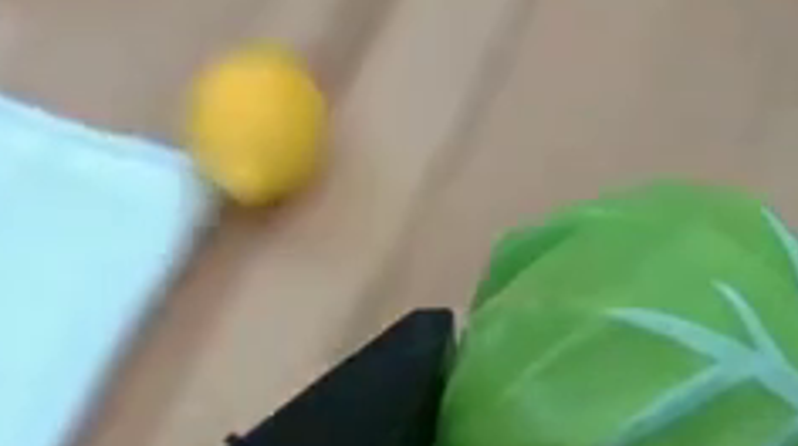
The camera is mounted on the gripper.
the lemon at pixel (x=255, y=106) grip opening: 4.2 cm
distance camera to the lemon at pixel (x=255, y=106): 32.6 cm
